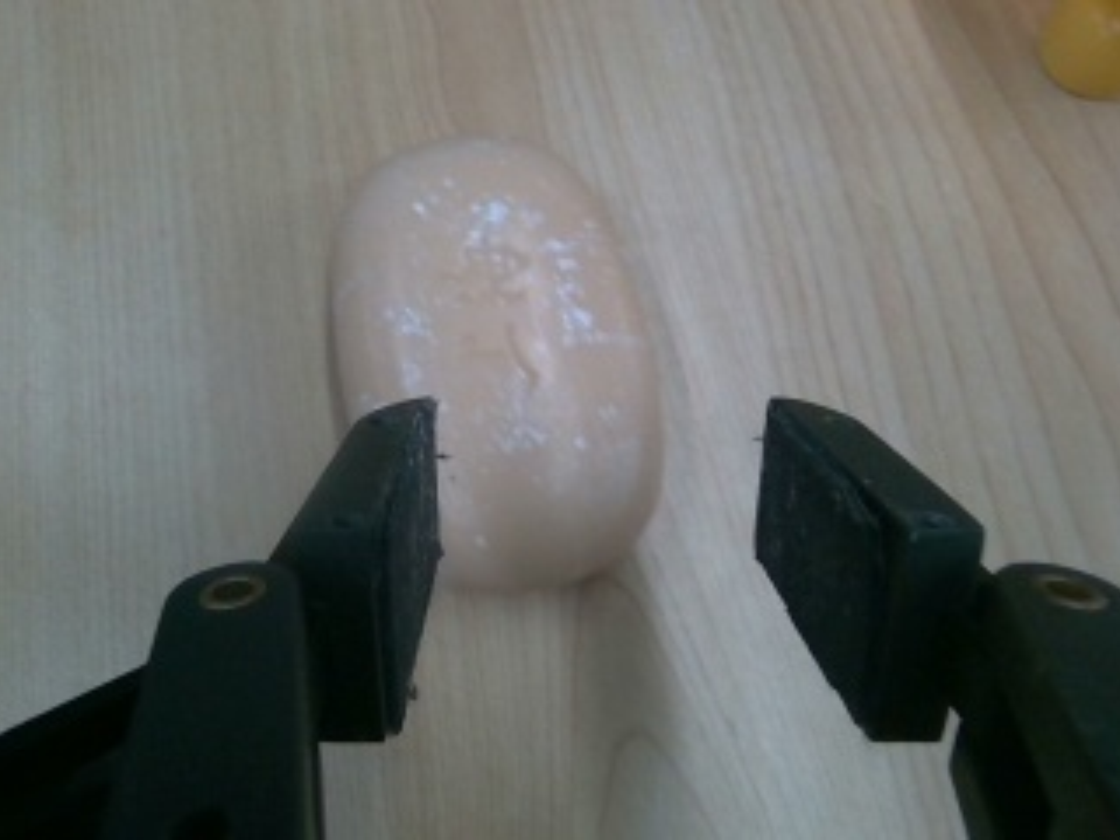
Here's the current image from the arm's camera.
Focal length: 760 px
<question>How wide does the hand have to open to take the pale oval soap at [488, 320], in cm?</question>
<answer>Best guess: 5.6 cm.</answer>
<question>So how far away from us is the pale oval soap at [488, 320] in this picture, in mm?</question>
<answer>Looks like 134 mm.</answer>
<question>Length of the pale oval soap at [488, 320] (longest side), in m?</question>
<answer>It comes to about 0.085 m.</answer>
